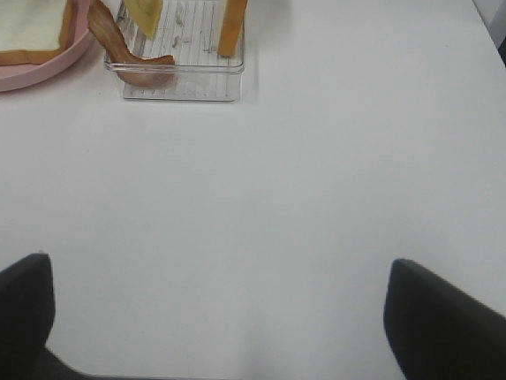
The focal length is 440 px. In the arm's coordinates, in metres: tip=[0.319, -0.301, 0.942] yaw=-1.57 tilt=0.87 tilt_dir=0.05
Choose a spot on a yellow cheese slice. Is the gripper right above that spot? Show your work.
Yellow cheese slice: pixel (144, 3)
Spot straight below the gripper: (233, 367)
Offset right in the picture ~ -0.093 m
Offset up in the picture ~ 0.378 m
Picture right, in the arm's axes = (cos(yaw), sin(yaw)) = (cos(-1.57), sin(-1.57)) = (0.001, -1.000)
Picture up, in the arm's axes = (-sin(yaw), cos(yaw)) = (1.000, 0.001)
Move = offset right * picture right + offset up * picture up = -0.093 * (0.001, -1.000) + 0.378 * (1.000, 0.001) = (0.378, 0.093) m
Target = tip + move = (0.319, -0.301) + (0.378, 0.093) = (0.697, -0.208) m
Distance to move = sqrt(0.378**2 + 0.093**2) = 0.389 m
Lined up (within 0.02 m)? 0.389 >= 0.02, so no
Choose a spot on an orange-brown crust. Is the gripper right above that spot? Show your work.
Orange-brown crust: pixel (8, 57)
Spot straight below the gripper: (233, 367)
Offset right in the picture ~ -0.229 m
Offset up in the picture ~ 0.303 m
Picture right, in the arm's axes = (cos(yaw), sin(yaw)) = (cos(-1.57), sin(-1.57)) = (0.001, -1.000)
Picture up, in the arm's axes = (-sin(yaw), cos(yaw)) = (1.000, 0.001)
Move = offset right * picture right + offset up * picture up = -0.229 * (0.001, -1.000) + 0.303 * (1.000, 0.001) = (0.303, 0.229) m
Target = tip + move = (0.319, -0.301) + (0.303, 0.229) = (0.622, -0.072) m
Distance to move = sqrt(0.303**2 + 0.229**2) = 0.380 m
Lined up (within 0.02 m)? 0.380 >= 0.02, so no
